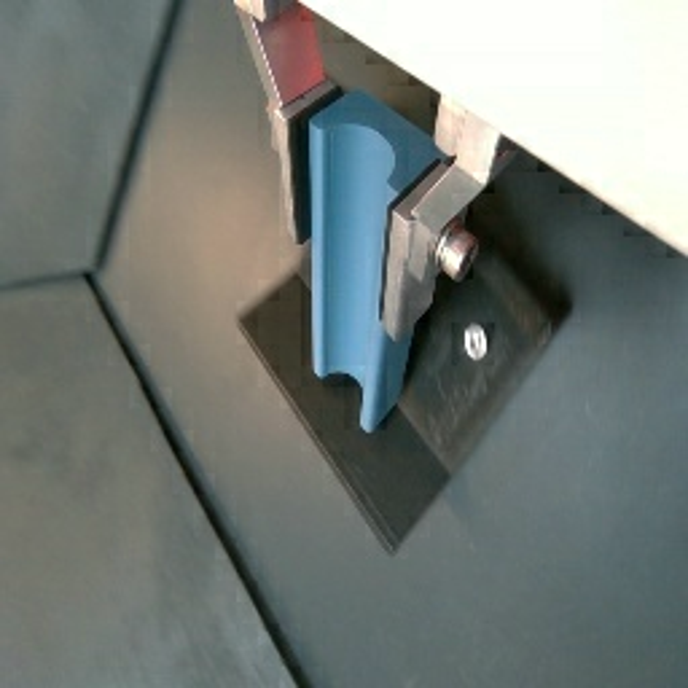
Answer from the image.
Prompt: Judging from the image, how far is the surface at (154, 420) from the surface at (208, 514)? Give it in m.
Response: 0.070

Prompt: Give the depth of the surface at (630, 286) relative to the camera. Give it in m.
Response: 0.162

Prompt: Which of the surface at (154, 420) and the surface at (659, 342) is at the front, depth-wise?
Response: surface at (659, 342)

